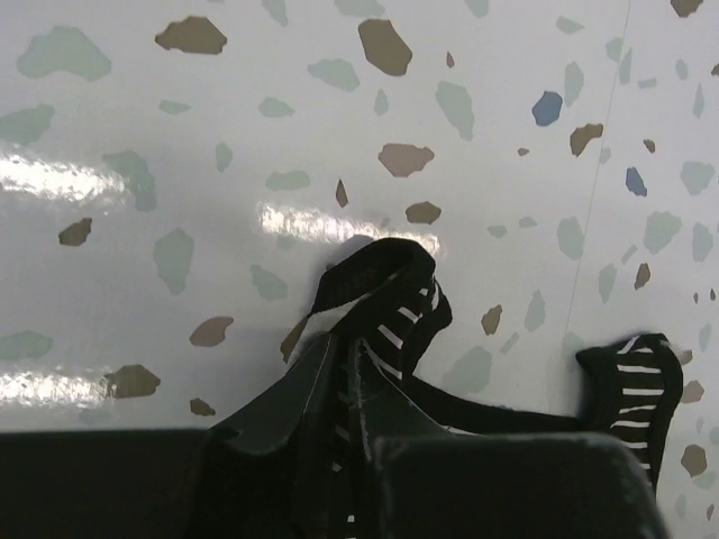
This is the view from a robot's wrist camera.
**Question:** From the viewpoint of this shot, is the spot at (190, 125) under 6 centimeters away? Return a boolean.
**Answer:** False

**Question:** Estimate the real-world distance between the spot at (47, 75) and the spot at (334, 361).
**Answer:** Around 11.2 centimeters, point to point.

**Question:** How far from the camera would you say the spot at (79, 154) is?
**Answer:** Depth: 12.4 centimeters.

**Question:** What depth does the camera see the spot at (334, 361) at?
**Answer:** Roughly 12.1 centimeters from the viewpoint.

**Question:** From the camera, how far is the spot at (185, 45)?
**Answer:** That's 13.0 centimeters.

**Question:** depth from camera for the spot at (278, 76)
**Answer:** Roughly 13.9 centimeters.

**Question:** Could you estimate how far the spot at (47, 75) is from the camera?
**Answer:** Around 12.0 centimeters.

